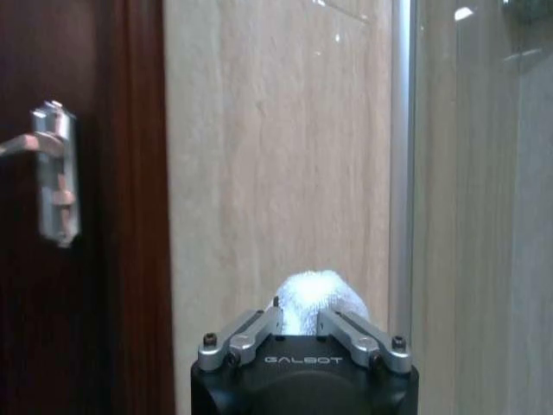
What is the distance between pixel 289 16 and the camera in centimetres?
47.0

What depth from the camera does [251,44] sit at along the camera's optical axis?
0.434m

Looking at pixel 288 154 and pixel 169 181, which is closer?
pixel 169 181

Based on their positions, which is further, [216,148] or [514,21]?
[514,21]

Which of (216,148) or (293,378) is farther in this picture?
(216,148)

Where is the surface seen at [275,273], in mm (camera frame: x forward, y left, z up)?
(471, 6, -80)

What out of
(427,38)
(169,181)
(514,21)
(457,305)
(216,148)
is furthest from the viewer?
(514,21)

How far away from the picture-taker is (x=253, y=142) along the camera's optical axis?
44.1cm

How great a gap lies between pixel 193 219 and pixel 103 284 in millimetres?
155

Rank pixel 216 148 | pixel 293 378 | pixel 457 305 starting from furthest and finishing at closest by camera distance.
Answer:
pixel 457 305 > pixel 216 148 > pixel 293 378

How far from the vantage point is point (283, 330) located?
161mm

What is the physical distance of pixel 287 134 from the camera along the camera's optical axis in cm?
47.5

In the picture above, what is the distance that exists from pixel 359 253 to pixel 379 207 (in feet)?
0.317

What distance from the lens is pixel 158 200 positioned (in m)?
0.351

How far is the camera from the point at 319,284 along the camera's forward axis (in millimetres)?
175

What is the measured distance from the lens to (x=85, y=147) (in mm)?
394

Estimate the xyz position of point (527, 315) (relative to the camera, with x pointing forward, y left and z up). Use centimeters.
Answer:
(105.1, -94.0, -29.8)

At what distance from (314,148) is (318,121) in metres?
0.037

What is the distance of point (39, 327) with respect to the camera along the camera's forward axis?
15.03 inches

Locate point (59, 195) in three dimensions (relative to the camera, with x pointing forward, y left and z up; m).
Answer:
(0.379, 0.296, 0.014)

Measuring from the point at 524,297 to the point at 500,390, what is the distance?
27.6 cm

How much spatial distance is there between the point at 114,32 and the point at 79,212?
0.193 m
